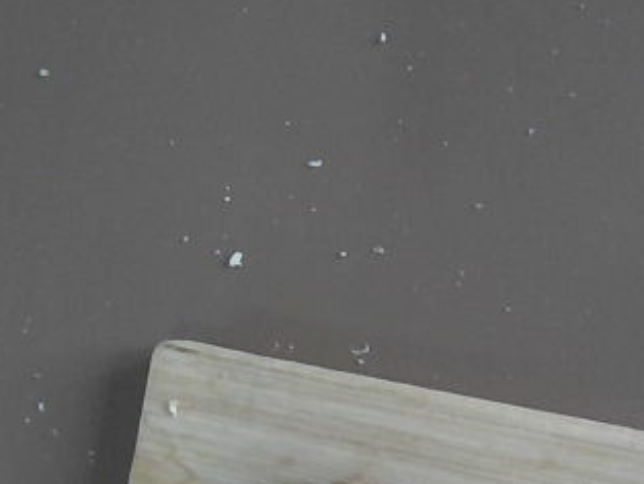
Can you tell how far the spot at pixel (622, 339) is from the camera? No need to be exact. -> Its depth is about 243 millimetres.
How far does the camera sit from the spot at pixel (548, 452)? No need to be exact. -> The camera is 228 millimetres from the spot at pixel (548, 452).
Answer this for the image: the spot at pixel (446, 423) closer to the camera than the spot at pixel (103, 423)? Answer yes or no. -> Yes.
